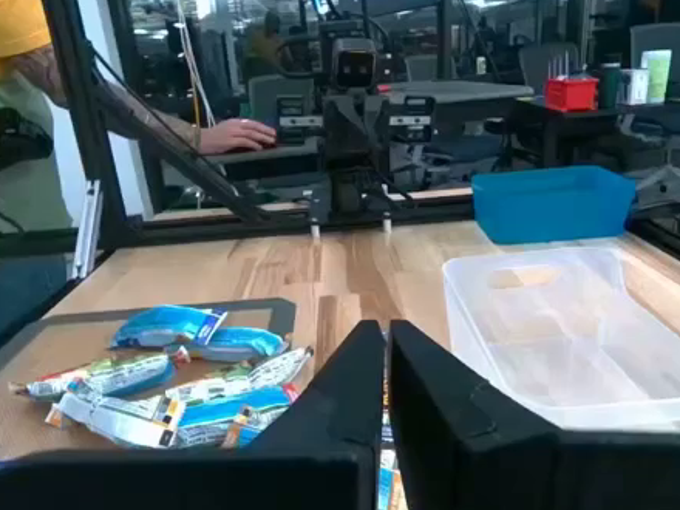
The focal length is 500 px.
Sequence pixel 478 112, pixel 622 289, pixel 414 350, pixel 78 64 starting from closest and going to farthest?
1. pixel 414 350
2. pixel 622 289
3. pixel 78 64
4. pixel 478 112

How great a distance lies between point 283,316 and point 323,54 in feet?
1.043

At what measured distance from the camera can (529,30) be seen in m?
3.359

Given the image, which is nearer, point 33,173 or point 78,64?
point 78,64

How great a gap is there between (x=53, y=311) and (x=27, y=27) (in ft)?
1.663

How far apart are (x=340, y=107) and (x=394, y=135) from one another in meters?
0.075

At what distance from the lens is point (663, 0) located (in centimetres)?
321.6

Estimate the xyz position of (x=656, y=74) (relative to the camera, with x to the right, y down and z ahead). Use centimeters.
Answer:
(143.7, -81.9, 227.3)

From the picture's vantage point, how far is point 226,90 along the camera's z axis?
3371 mm

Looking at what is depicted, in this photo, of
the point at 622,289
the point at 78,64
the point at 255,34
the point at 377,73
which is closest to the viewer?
the point at 622,289

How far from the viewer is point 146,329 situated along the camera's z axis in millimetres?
459

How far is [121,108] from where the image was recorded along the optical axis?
0.711 metres

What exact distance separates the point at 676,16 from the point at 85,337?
4001mm

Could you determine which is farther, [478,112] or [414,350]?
[478,112]

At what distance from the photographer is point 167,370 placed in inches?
16.14

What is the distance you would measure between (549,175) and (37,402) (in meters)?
0.689

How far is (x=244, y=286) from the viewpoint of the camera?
60.2 centimetres

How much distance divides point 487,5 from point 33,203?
327.0 cm

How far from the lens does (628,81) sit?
2297mm

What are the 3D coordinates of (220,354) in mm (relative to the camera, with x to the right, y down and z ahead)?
(-103, 86, 432)

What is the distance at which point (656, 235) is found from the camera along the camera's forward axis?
62.2 cm

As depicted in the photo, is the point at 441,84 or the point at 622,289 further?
the point at 441,84

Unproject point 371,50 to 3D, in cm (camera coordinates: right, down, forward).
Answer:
(3.5, -22.8, 55.6)
